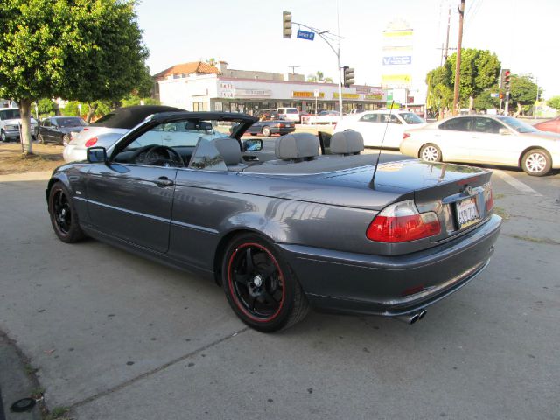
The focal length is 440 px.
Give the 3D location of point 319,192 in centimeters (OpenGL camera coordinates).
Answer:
(25, 11, -272)

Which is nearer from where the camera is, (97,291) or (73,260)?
(97,291)

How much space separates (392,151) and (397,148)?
0.48 metres

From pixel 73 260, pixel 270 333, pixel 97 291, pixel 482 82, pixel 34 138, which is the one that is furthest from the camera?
pixel 482 82

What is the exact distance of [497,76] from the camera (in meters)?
41.9

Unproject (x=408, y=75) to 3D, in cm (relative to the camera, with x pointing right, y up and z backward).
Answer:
(558, 585, -1919)

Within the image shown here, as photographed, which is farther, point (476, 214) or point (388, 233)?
point (476, 214)

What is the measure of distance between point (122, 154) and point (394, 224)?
10.7 ft

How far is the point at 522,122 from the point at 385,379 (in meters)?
11.0

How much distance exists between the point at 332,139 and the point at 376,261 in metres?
1.84

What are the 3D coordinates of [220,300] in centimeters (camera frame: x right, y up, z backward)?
(-50, -76, -370)

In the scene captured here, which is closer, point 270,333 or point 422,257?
point 422,257

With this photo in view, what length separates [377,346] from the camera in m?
2.99

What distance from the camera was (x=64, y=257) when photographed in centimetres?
472

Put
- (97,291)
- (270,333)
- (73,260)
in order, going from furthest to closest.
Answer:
(73,260) → (97,291) → (270,333)

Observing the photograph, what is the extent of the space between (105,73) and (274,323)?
38.4ft

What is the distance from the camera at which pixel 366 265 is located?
98.8 inches

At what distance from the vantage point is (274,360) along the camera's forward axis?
9.19ft

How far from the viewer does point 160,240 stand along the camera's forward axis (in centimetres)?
373

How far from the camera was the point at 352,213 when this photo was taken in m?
2.57

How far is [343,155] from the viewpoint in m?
4.04

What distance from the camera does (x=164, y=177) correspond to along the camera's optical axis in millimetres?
3678

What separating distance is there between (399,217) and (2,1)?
12.3 meters
